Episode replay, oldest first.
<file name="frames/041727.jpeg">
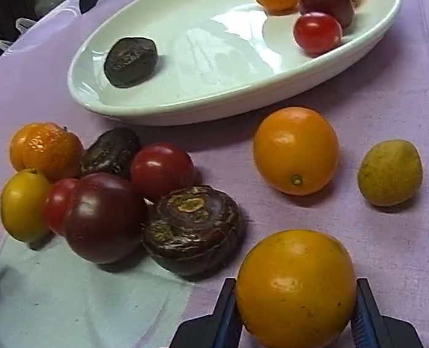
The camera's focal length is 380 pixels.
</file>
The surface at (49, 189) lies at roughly 0.207 meters from the camera.
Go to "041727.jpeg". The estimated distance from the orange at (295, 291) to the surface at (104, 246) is 0.099 meters.
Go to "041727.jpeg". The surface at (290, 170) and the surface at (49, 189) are 0.140 meters apart.
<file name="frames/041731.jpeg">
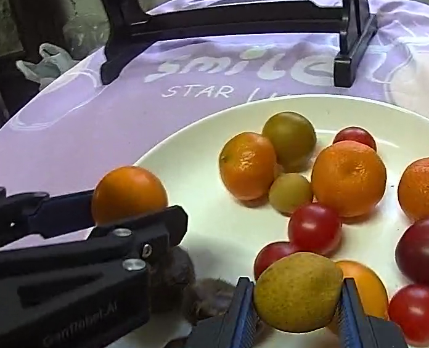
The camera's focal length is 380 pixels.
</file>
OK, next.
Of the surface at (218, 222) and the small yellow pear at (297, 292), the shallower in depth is the small yellow pear at (297, 292).
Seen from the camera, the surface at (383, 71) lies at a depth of 0.342 meters.
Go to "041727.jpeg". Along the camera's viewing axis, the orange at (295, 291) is 0.094 meters out.
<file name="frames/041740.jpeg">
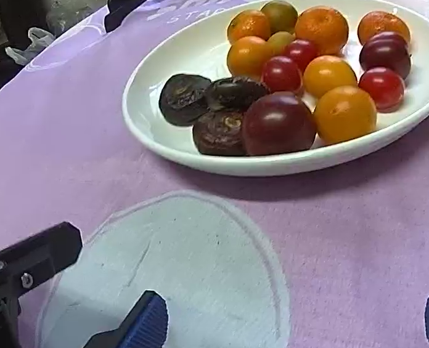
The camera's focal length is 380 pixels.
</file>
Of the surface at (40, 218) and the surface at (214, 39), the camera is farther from the surface at (214, 39).
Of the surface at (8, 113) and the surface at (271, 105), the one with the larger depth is the surface at (8, 113).
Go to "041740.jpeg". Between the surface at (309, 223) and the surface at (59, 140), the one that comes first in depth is the surface at (309, 223).
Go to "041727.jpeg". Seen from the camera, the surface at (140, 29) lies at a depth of 0.344 meters.
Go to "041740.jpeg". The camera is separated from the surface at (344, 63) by 0.237 meters.
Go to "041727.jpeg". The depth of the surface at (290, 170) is 0.149 meters.
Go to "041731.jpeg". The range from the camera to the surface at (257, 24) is 0.434 meters.
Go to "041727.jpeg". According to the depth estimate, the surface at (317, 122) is 0.151 meters from the camera.
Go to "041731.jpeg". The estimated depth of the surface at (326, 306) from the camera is 0.106 meters.
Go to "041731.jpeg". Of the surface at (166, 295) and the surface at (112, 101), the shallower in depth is the surface at (166, 295).
